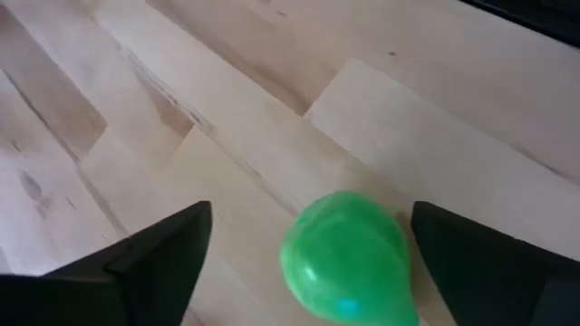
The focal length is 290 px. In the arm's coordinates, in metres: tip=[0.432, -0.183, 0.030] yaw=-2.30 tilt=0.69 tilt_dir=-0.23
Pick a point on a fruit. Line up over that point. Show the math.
Fruit: at (349, 256)
Where the gripper would land: (319, 216)
Gap right in the image: about 0.013 m
Gap up in the image: about -0.014 m
Image right, in the arm's axes = (cos(yaw), sin(yaw)) = (cos(-2.30), sin(-2.30)) = (-0.666, -0.746)
Image up, in the arm's axes = (-sin(yaw), cos(yaw)) = (0.746, -0.666)
Move = gap right * image right + gap up * image up = 0.013 * (-0.666, -0.746) + (-0.014) * (0.746, -0.666) = (-0.019, 0.000) m
Goal = tip + move = (0.432, -0.183) + (-0.019, 0.000) = (0.413, -0.183) m
Distance to move = sqrt((-0.019)^2 + 0.000^2) = 0.019 m
Lined up before moving (within 0.02 m)? 0.019 < 0.02, so yes
